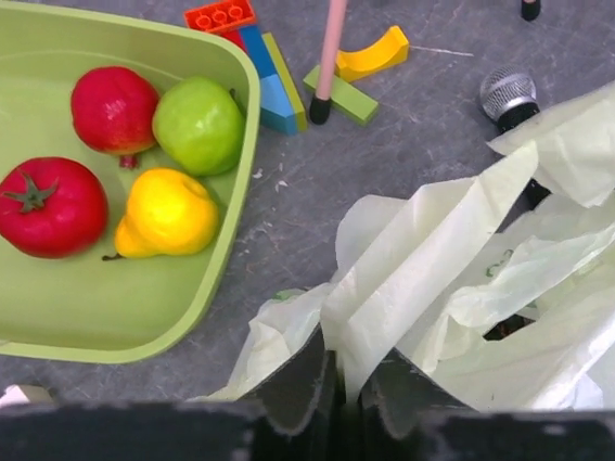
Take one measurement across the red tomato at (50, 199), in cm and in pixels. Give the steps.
Actual span ≈ 7.8 cm
Edges: (50, 157), (50, 257)
Apparent span = 257 - 157 = 100 px
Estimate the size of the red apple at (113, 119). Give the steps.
Actual span ≈ 7.1 cm
Edges: (111, 153), (117, 66)
Apparent span = √((117 - 111)² + (153 - 66)²) = 87 px
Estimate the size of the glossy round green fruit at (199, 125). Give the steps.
Actual span ≈ 7.7 cm
Edges: (178, 83), (222, 172)
Apparent span = √((222 - 178)² + (172 - 83)²) = 99 px
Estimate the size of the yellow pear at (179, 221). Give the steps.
Actual span ≈ 7.4 cm
Edges: (139, 175), (203, 248)
Apparent span = √((203 - 139)² + (248 - 175)²) = 97 px
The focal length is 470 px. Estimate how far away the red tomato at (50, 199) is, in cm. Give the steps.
Depth = focal length × actual span / apparent span = 470 × 7.8 / 100 = 36.7 cm
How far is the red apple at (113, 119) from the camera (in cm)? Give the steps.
Depth = focal length × actual span / apparent span = 470 × 7.1 / 87 = 38.4 cm
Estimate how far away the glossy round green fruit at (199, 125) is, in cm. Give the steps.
Depth = focal length × actual span / apparent span = 470 × 7.7 / 99 = 36.6 cm
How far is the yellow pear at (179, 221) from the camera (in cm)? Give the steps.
Depth = focal length × actual span / apparent span = 470 × 7.4 / 97 = 35.9 cm
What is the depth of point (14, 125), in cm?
44.5
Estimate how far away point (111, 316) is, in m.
0.39
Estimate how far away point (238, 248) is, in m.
0.42
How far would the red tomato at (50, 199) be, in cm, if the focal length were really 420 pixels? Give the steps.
Depth = focal length × actual span / apparent span = 420 × 7.8 / 100 = 32.8 cm
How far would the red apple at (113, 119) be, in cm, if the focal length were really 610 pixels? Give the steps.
Depth = focal length × actual span / apparent span = 610 × 7.1 / 87 = 49.8 cm
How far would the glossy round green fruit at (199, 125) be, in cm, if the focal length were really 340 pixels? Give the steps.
Depth = focal length × actual span / apparent span = 340 × 7.7 / 99 = 26.4 cm
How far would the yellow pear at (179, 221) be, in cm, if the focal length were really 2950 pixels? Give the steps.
Depth = focal length × actual span / apparent span = 2950 × 7.4 / 97 = 225.1 cm
